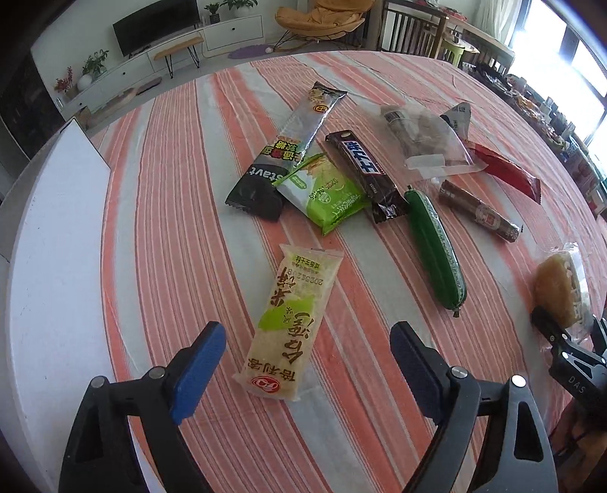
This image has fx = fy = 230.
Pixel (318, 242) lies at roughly 16 centimeters from the camera.
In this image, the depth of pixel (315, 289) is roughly 14 centimeters.
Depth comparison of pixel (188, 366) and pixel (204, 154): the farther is pixel (204, 154).
